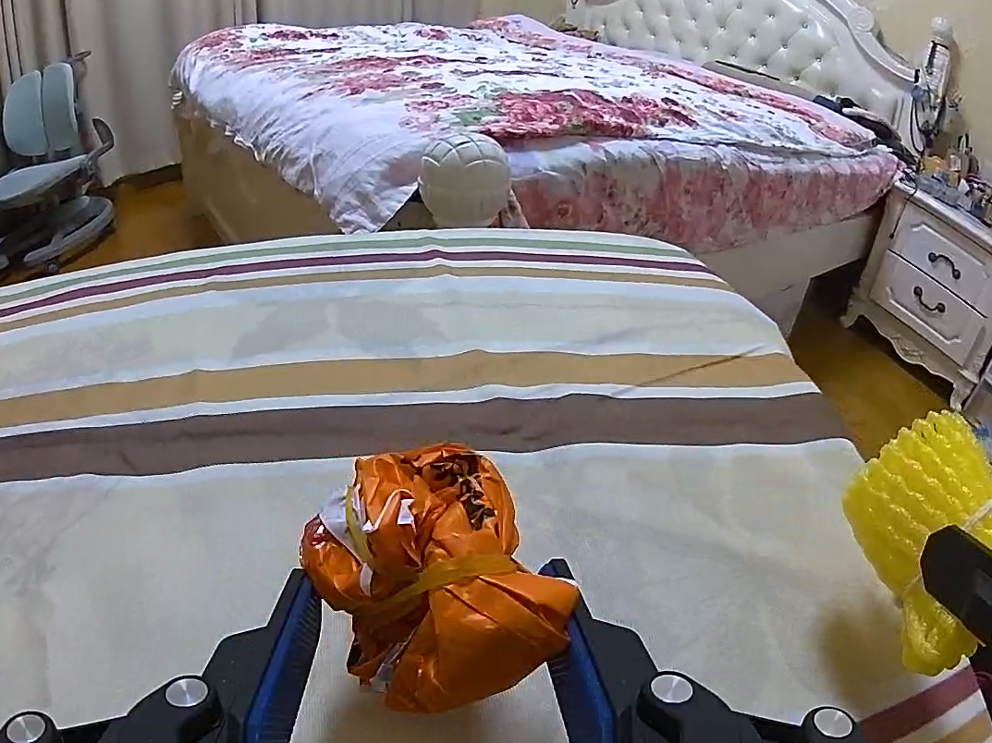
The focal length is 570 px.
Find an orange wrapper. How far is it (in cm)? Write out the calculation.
Pixel: (410, 548)
Edges: (355, 468), (503, 690)
Apparent span = sqrt((503 - 355)^2 + (690 - 468)^2) = 267 px
Real span ≈ 5.2 cm
Distance = focal length * real span / apparent span = 570 * 5.2 / 267 = 11.1 cm
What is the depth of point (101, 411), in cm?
21.9
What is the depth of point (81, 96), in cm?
170.4
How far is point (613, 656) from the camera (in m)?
0.086
